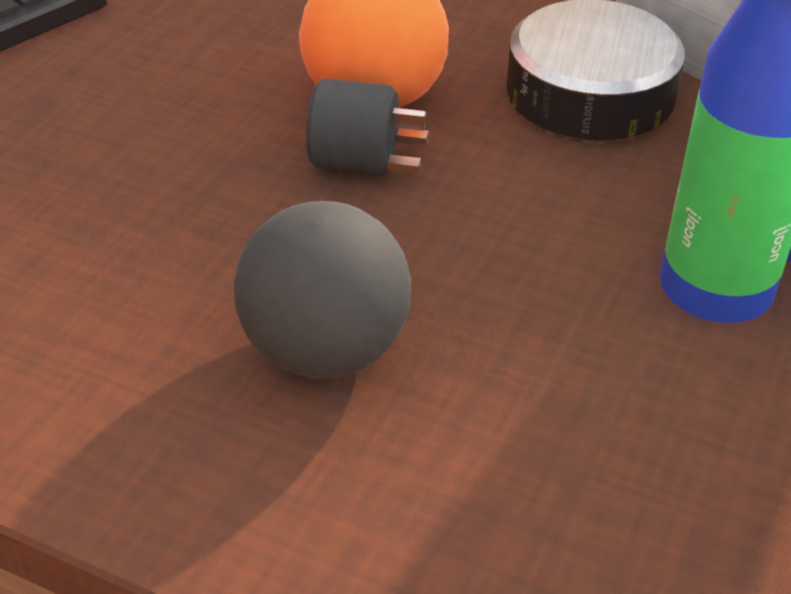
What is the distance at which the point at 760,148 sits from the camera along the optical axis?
1.371 feet

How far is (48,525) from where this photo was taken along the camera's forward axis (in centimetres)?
40.2

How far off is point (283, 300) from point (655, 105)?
0.238m

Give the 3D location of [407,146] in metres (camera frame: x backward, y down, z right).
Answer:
(-0.564, -0.073, 0.006)

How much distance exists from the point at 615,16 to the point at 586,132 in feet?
0.232

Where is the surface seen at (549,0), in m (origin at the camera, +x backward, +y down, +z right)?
(-0.668, -0.169, 0.088)

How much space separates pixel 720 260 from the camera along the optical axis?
1.495ft

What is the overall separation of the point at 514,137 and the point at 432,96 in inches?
2.06

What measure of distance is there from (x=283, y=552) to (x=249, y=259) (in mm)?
104

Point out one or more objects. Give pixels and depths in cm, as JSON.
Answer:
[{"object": "can", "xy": [594, 71], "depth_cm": 54.9}, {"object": "plug", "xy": [361, 128], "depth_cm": 52.0}]

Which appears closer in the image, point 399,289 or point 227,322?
point 399,289

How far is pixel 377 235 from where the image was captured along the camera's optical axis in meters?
0.423

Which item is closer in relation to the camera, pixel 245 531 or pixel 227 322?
pixel 245 531

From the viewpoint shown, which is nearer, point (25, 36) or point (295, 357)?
point (295, 357)

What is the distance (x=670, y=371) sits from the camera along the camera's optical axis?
45.6 centimetres

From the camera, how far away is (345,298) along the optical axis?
0.409 m

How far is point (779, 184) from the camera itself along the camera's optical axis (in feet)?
1.405

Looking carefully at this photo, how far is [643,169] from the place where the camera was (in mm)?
552
